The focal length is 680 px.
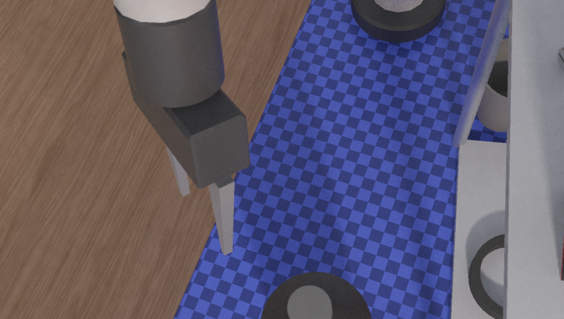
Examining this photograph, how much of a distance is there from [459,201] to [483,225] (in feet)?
0.12

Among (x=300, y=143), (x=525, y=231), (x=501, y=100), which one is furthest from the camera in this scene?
(x=300, y=143)

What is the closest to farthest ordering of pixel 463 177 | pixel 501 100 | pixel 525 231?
pixel 525 231 → pixel 501 100 → pixel 463 177

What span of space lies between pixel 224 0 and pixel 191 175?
1492 mm

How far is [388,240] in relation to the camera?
30.97 inches

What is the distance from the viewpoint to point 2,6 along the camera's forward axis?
2.03 m

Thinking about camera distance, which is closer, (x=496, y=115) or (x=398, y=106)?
(x=496, y=115)

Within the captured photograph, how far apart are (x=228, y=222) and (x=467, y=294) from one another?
301 millimetres

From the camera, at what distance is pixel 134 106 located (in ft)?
6.05

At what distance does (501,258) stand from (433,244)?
75 millimetres

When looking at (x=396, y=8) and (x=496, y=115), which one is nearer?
(x=496, y=115)

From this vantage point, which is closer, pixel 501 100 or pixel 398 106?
pixel 501 100

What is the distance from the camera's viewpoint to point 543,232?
457 millimetres

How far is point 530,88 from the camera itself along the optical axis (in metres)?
0.50

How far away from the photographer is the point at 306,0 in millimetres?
1925

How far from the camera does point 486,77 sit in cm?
66.5

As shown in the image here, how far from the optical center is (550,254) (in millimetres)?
451

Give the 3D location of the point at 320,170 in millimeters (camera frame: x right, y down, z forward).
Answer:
(48, 13, 830)

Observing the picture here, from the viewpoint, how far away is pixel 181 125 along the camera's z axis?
0.51 meters

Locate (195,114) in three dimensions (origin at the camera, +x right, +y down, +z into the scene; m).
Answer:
(-0.067, -0.035, 0.520)

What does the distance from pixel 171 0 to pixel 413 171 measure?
44.5cm

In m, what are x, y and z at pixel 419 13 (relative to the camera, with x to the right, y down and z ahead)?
(0.175, -0.186, 0.864)

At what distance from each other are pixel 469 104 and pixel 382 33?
0.656 ft
